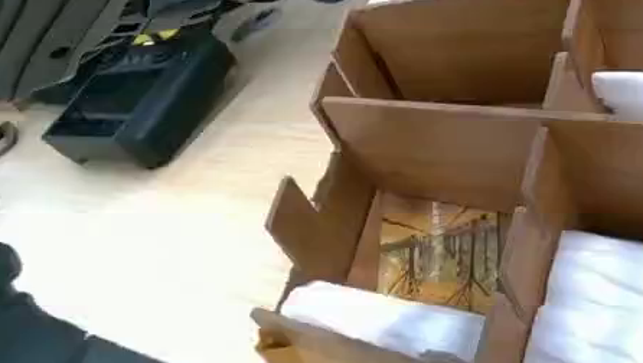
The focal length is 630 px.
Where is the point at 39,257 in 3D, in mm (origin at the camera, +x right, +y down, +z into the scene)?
(-221, 60, 541)

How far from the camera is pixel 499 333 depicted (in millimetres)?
170

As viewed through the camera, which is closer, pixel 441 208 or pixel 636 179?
pixel 636 179

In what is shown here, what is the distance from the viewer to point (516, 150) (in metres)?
0.199

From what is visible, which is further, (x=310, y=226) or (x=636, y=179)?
(x=310, y=226)

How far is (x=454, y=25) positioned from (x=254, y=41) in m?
0.475

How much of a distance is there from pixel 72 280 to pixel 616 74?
414 mm

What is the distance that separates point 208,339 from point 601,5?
0.855 feet

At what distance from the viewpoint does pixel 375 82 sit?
0.890ft

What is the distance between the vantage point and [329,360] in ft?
0.720

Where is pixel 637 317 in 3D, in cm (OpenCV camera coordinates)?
(8.7, 3.8, 16.2)

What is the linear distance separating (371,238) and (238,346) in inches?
4.30

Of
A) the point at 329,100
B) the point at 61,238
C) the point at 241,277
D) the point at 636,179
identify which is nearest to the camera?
the point at 636,179

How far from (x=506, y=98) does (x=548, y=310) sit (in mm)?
99

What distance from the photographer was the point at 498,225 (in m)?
0.230

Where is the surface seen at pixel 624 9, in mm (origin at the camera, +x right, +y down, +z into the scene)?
(98, -56, 189)

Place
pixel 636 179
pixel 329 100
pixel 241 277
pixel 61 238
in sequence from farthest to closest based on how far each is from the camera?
pixel 61 238 > pixel 241 277 > pixel 329 100 > pixel 636 179

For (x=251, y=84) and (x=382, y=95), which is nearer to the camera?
(x=382, y=95)

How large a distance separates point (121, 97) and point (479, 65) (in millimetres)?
423

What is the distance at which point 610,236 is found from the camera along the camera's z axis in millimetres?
199

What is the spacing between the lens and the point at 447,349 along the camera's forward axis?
197 mm

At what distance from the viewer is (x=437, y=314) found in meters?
0.211

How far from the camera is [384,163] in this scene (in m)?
0.256
